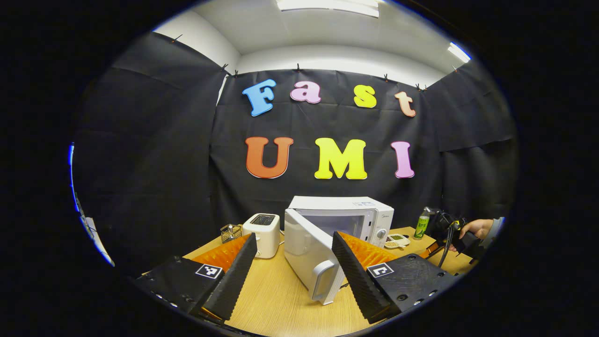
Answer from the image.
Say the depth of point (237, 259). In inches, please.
3.5 in

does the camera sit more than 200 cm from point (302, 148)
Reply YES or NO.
NO

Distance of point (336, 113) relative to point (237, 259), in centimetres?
97.5 cm

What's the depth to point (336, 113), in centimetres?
87.3 cm

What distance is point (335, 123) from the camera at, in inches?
34.4 in

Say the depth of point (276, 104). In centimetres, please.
89.3 cm

